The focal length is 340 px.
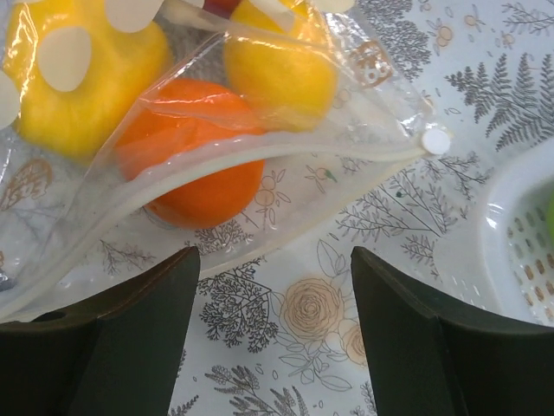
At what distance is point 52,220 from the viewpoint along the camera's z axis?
20.6 centimetres

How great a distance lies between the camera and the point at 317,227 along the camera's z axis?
22.4 cm

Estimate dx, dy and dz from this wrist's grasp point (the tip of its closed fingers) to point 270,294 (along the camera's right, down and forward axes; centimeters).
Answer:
(-0.3, 3.3, 6.6)

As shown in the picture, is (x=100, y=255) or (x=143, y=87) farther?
(x=100, y=255)

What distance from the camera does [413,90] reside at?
0.797 ft

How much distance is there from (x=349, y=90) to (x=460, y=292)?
158 mm

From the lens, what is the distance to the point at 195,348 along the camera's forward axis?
20.7 centimetres

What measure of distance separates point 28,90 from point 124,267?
106 millimetres

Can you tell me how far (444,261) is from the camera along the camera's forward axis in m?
0.23

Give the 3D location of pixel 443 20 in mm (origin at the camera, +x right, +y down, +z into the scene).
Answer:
(125, -144, 252)

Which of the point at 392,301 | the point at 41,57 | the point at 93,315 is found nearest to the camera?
the point at 93,315

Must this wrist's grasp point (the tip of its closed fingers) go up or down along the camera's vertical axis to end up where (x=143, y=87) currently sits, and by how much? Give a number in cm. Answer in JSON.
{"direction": "up", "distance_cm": 8.1}

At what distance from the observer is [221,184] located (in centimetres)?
17.1

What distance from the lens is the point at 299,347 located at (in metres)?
0.21

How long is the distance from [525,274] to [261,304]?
186 millimetres

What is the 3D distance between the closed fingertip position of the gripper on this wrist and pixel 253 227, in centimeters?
7.2

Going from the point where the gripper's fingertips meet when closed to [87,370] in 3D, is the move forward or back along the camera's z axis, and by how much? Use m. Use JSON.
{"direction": "back", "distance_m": 0.085}

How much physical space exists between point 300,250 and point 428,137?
0.402 feet

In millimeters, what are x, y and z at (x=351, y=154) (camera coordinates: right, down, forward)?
(51, -39, 232)

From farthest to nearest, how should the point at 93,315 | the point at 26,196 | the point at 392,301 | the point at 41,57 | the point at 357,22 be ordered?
1. the point at 357,22
2. the point at 26,196
3. the point at 41,57
4. the point at 392,301
5. the point at 93,315

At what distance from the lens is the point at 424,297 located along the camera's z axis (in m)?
0.09

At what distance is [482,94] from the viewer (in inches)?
9.79

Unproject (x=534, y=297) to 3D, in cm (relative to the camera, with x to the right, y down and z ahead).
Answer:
(17.9, 6.0, 23.4)

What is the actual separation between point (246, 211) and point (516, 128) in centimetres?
20.8

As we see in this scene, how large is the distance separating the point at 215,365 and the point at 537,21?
13.56 inches

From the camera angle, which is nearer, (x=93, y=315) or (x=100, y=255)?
(x=93, y=315)

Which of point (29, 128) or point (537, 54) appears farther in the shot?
point (537, 54)
